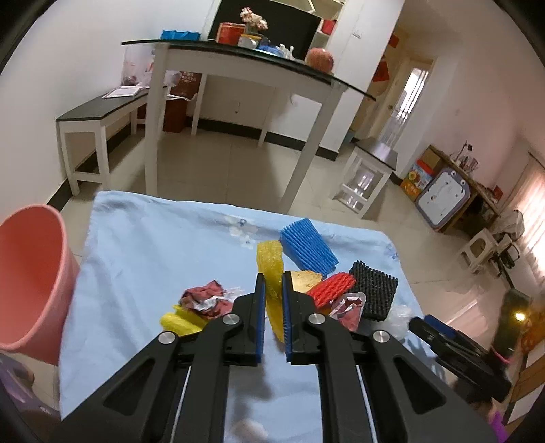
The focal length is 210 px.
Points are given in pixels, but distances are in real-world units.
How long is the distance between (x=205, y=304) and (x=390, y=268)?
12.96 inches

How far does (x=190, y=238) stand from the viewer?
0.26 metres

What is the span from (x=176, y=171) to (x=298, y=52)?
1187 mm

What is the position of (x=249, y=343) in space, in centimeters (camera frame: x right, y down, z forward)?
(-0.9, 4.5, 6.9)

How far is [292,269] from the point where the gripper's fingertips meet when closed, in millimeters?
164

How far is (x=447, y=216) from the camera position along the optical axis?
1727 millimetres

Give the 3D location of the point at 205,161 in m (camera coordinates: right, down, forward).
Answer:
(-0.467, -0.433, 1.348)

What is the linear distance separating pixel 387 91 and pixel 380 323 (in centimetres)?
360.2

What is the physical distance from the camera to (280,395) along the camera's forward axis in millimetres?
161

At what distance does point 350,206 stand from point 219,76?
1509 millimetres

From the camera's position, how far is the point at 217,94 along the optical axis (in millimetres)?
1502

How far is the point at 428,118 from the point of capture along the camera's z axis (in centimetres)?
179.6

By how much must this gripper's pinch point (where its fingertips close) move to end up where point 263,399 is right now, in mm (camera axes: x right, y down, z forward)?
(-9, 139, 24)

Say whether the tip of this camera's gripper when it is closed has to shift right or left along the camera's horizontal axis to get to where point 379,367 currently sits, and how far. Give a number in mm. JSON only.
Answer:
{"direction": "right", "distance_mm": 35}

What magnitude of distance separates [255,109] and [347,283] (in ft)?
5.95

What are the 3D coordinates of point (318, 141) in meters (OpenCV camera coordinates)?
(0.171, -0.311, 0.732)

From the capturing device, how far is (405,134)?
7.226 ft

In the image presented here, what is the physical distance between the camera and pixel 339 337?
6.6 centimetres

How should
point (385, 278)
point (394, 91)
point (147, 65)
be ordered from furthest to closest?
1. point (394, 91)
2. point (147, 65)
3. point (385, 278)

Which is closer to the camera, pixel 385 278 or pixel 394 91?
pixel 385 278

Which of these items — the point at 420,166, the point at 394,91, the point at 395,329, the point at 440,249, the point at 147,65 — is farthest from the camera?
the point at 394,91

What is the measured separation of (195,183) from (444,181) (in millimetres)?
2540

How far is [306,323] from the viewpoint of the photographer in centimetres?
7.6

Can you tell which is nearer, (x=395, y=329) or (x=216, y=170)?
(x=395, y=329)

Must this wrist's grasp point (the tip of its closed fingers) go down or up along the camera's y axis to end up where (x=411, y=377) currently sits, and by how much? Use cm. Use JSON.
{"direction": "down", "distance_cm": 1.7}

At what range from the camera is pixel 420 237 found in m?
1.66
